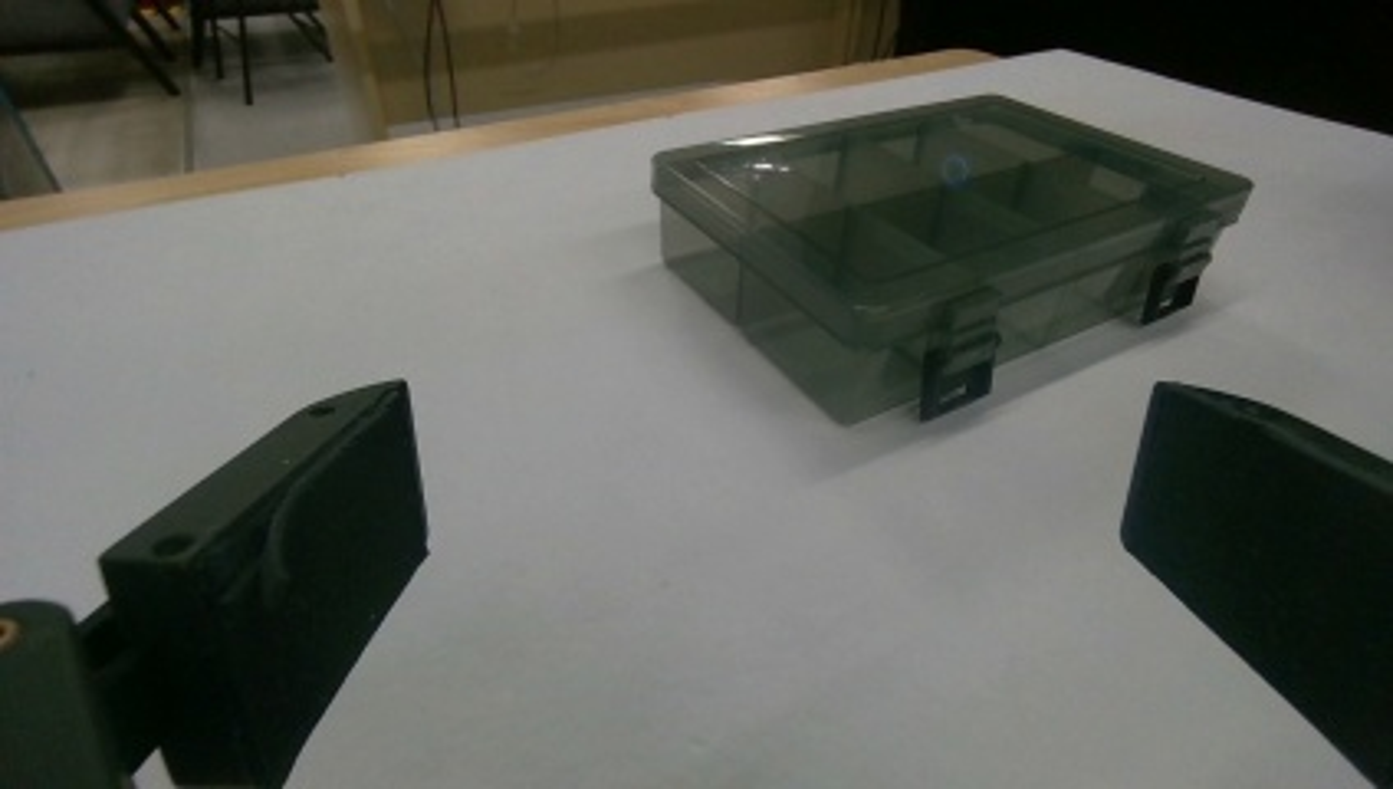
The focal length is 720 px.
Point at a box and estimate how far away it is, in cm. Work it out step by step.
Pixel: (947, 231)
Opposite edges: (703, 300), (1243, 207)
Apparent size = √((1243 - 703)² + (300 - 207)²) = 548 px
Actual size ≈ 21.3 cm
Distance = focal length × actual size / apparent size = 720 × 21.3 / 548 = 28.0 cm
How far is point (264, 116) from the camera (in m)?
2.454
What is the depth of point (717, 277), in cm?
27.0
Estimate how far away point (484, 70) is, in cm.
145.3
